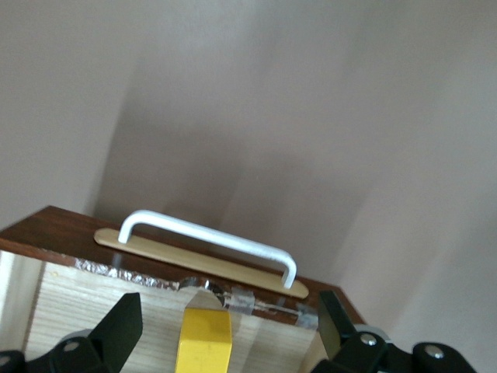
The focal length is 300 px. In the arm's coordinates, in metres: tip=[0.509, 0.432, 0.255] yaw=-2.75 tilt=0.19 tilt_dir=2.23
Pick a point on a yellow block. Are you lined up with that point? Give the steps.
Yellow block: at (204, 349)
Going straight down, the gripper lands at: (230, 175)
Error right in the picture ≈ -0.028 m
Error up in the picture ≈ -0.119 m
Picture right, in the arm's axes = (cos(yaw), sin(yaw)) = (cos(-2.75), sin(-2.75)) = (-0.924, -0.382)
Picture up, in the arm's axes = (-sin(yaw), cos(yaw)) = (0.382, -0.924)
Move = error right × picture right + error up × picture up = -0.028 × (-0.924, -0.382) + (-0.119) × (0.382, -0.924) = (-0.020, 0.121) m
Target = tip + move = (0.509, 0.432) + (-0.020, 0.121) = (0.489, 0.553) m
Length of the move = √((-0.020)² + 0.121²) = 0.123 m
Lined up (within 0.02 m)? 0.123 ≥ 0.02, so no
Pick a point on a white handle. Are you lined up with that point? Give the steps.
White handle: at (142, 217)
Going straight down, the gripper lands at: (230, 175)
Error right in the picture ≈ -0.075 m
Error up in the picture ≈ 0.006 m (measured parallel to the ground, though from here the point appears below the landing spot)
Picture right, in the arm's axes = (cos(yaw), sin(yaw)) = (cos(-2.75), sin(-2.75)) = (-0.924, -0.382)
Picture up, in the arm's axes = (-sin(yaw), cos(yaw)) = (0.382, -0.924)
Move = error right × picture right + error up × picture up = -0.075 × (-0.924, -0.382) + 0.006 × (0.382, -0.924) = (0.072, 0.023) m
Target = tip + move = (0.509, 0.432) + (0.072, 0.023) = (0.581, 0.455) m
Length of the move = √(0.072² + 0.023²) = 0.076 m
Lined up (within 0.02 m)? 0.076 ≥ 0.02, so no
